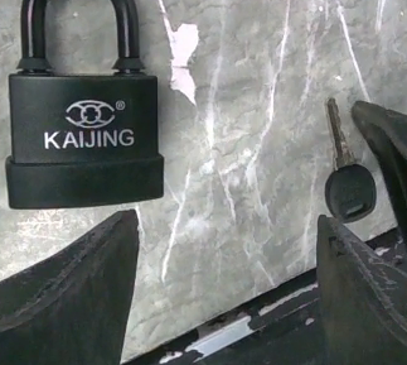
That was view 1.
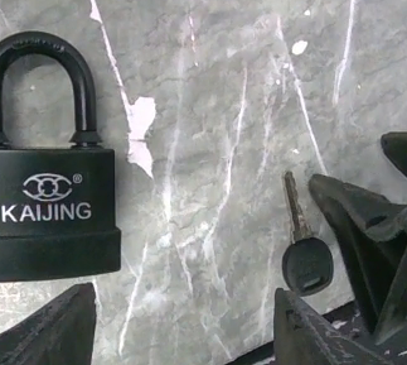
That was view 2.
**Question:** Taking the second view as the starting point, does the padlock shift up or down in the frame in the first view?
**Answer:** up

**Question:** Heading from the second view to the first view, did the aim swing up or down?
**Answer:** down

